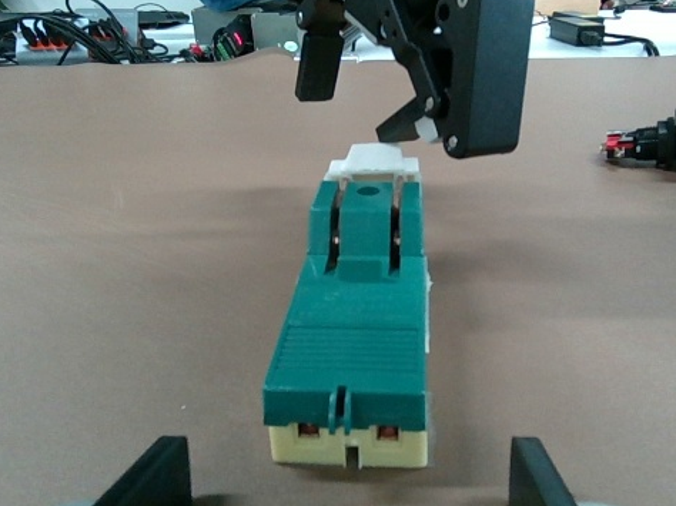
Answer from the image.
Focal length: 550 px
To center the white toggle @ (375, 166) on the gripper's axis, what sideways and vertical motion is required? The sideways and vertical offset from the gripper's axis to the white toggle @ (375, 166) is 0.3in to the right and 3.8in up.
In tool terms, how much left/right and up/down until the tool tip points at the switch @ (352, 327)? The offset is 0.0in to the right and 1.7in up.
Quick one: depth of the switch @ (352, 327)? Roughly 6.5in.
